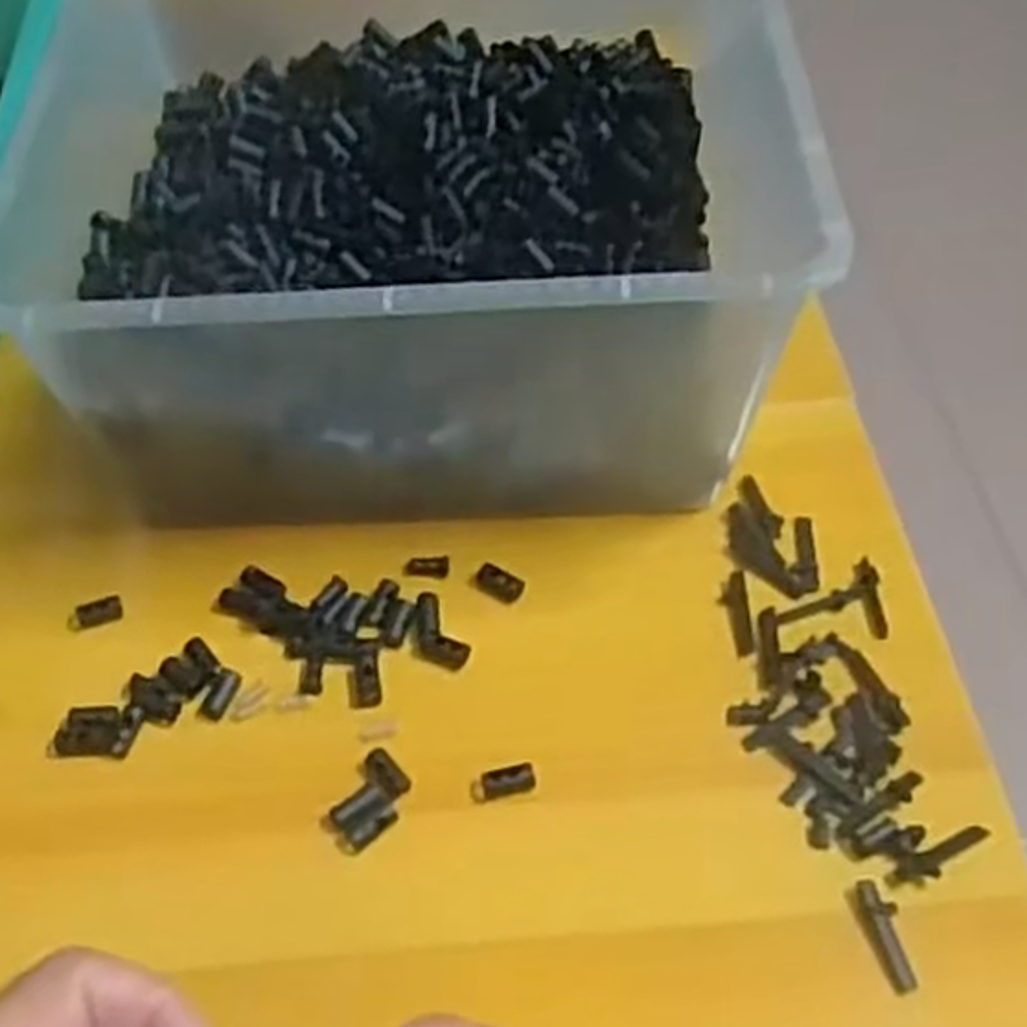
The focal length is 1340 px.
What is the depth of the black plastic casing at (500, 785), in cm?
47.3
